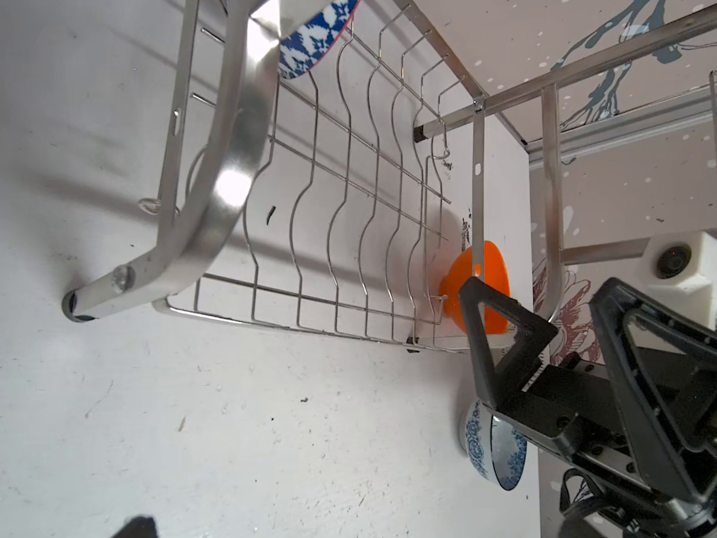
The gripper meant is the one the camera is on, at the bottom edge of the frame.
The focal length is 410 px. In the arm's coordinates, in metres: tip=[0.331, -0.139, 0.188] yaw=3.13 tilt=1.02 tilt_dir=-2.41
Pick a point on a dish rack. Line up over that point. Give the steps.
Dish rack: at (314, 233)
Spot straight below the gripper: (84, 447)
Offset right in the image ~ 0.151 m
Offset up in the image ~ 0.138 m
Image right, in the arm's axes = (cos(yaw), sin(yaw)) = (cos(3.13), sin(3.13)) = (-1.000, 0.012)
Image up, in the arm's axes = (-sin(yaw), cos(yaw)) = (-0.012, -1.000)
Move = offset right * image right + offset up * image up = 0.151 * (-1.000, 0.012) + 0.138 * (-0.012, -1.000) = (-0.153, -0.136) m
Target = tip + move = (0.331, -0.139) + (-0.153, -0.136) = (0.178, -0.275) m
Distance to move = sqrt((-0.153)**2 + (-0.136)**2) = 0.205 m
Already lined up (within 0.02 m)? 0.205 >= 0.02, so no
